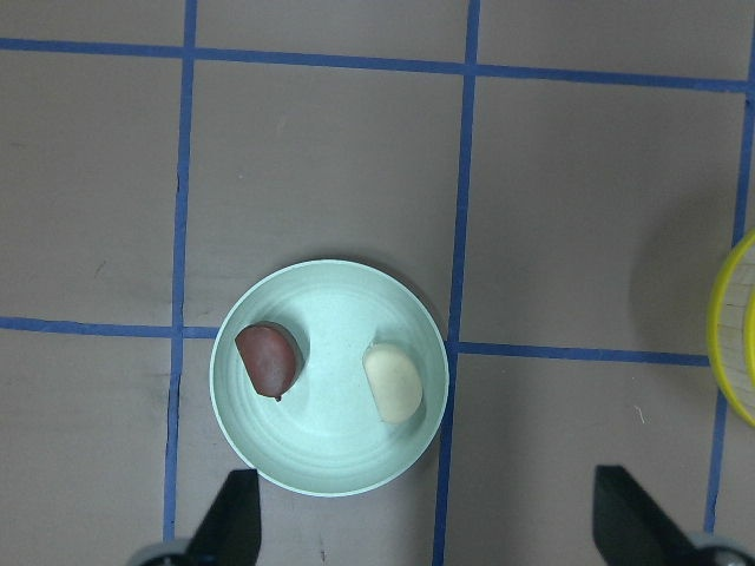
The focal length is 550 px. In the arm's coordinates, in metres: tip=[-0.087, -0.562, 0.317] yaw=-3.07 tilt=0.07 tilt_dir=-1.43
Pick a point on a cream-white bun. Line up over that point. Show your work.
Cream-white bun: pixel (392, 380)
Where the gripper would land: (396, 335)
Error right in the image ≈ -0.004 m
Error up in the image ≈ -0.032 m
Image right, in the arm's axes = (cos(yaw), sin(yaw)) = (cos(-3.07), sin(-3.07)) = (-0.997, -0.072)
Image up, in the arm's axes = (-sin(yaw), cos(yaw)) = (0.072, -0.997)
Move = error right × image right + error up × image up = -0.004 × (-0.997, -0.072) + (-0.032) × (0.072, -0.997) = (0.002, 0.032) m
Target = tip + move = (-0.087, -0.562) + (0.002, 0.032) = (-0.085, -0.530) m
Length of the move = √(0.002² + 0.032²) = 0.032 m
Lined up already (within 0.02 m)? 0.032 ≥ 0.02, so no
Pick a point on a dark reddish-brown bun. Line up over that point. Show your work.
Dark reddish-brown bun: pixel (269, 360)
Where the gripper would land: (396, 335)
Error right in the image ≈ -0.104 m
Error up in the image ≈ -0.014 m
Image right, in the arm's axes = (cos(yaw), sin(yaw)) = (cos(-3.07), sin(-3.07)) = (-0.997, -0.072)
Image up, in the arm's axes = (-sin(yaw), cos(yaw)) = (0.072, -0.997)
Move = error right × image right + error up × image up = -0.104 × (-0.997, -0.072) + (-0.014) × (0.072, -0.997) = (0.103, 0.021) m
Target = tip + move = (-0.087, -0.562) + (0.103, 0.021) = (0.016, -0.541) m
Length of the move = √(0.103² + 0.021²) = 0.105 m
Lined up already (within 0.02 m)? 0.105 ≥ 0.02, so no
